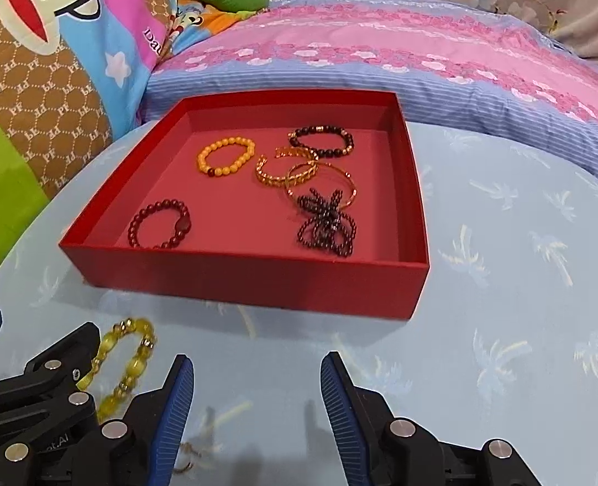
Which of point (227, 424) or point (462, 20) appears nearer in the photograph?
point (227, 424)

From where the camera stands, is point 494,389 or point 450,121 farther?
point 450,121

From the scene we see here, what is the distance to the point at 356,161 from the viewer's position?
0.313m

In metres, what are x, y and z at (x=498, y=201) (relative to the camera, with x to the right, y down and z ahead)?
(0.177, -0.040, 0.266)

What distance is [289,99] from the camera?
1.125 feet

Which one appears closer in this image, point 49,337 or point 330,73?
point 49,337

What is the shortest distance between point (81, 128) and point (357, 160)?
1.106 feet

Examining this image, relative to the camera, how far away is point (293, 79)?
0.422m

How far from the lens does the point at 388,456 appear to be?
0.064 metres

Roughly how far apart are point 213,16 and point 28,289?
2.415 ft

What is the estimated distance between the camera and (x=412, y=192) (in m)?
0.221

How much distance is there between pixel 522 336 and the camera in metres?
0.179

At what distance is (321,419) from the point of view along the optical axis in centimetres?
16.0

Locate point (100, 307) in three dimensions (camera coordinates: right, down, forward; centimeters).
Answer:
(-14.5, 4.5, 21.8)

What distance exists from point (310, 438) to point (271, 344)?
6.0cm

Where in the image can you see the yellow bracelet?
[127,361]

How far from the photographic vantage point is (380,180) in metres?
0.291

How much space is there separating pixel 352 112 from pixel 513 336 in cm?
26.4
